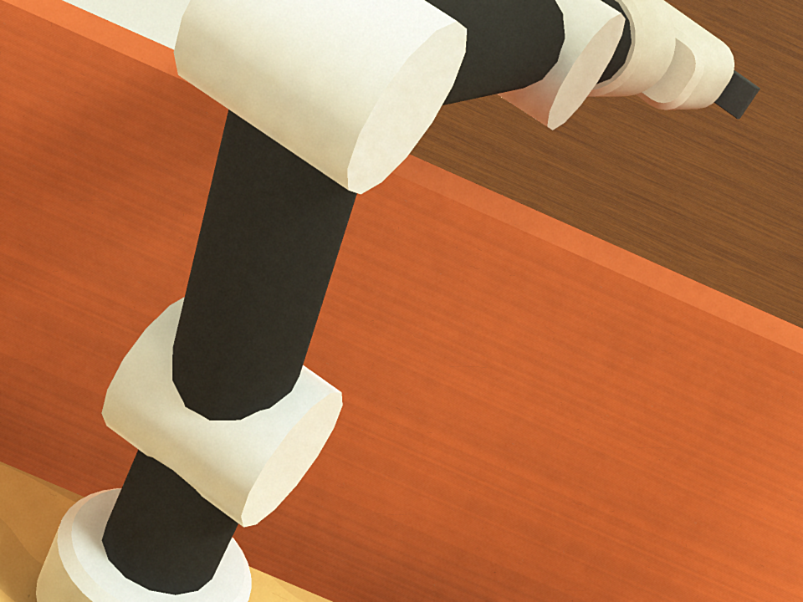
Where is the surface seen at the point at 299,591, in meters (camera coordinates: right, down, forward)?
(-0.041, 0.117, 0.768)

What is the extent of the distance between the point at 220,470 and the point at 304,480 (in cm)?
15.5

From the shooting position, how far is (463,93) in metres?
0.651

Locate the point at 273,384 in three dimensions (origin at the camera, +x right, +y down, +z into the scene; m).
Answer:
(-0.042, 0.027, 0.626)

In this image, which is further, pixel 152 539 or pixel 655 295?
pixel 655 295

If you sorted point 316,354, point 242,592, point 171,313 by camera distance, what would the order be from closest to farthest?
point 171,313, point 242,592, point 316,354

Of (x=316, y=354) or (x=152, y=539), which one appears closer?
(x=152, y=539)

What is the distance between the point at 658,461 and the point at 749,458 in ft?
0.116

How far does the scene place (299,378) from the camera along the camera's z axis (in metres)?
0.649

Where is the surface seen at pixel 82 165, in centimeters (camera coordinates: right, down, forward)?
(-12.2, -5.2, 73.1)

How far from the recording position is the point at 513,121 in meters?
3.210

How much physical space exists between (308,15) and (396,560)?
0.342 meters

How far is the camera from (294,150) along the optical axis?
0.537 m

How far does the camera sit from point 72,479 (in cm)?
80.7

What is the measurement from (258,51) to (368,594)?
35.3cm

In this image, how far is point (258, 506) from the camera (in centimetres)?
65.6

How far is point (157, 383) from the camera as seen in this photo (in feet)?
2.107

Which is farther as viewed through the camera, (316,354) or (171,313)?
(316,354)

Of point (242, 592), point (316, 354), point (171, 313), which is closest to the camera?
point (171, 313)

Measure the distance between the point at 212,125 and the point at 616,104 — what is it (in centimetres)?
277.4

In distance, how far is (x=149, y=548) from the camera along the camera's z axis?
67.5 cm

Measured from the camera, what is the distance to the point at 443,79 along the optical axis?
550 mm

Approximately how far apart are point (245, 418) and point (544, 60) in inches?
8.09
